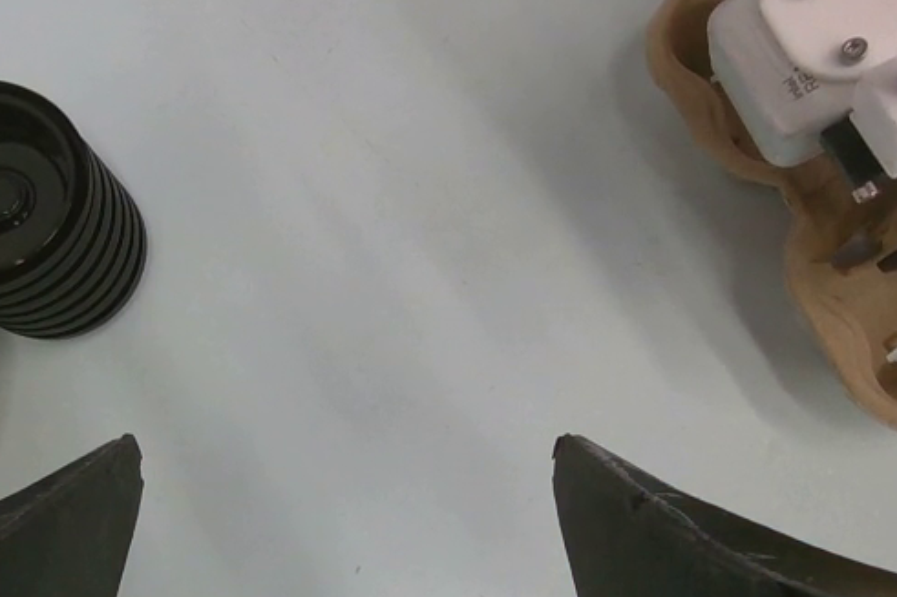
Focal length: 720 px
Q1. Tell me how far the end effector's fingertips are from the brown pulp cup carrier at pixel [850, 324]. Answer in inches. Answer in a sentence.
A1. The straight-line distance between the gripper tips and the brown pulp cup carrier at pixel [850, 324] is 9.1 in.

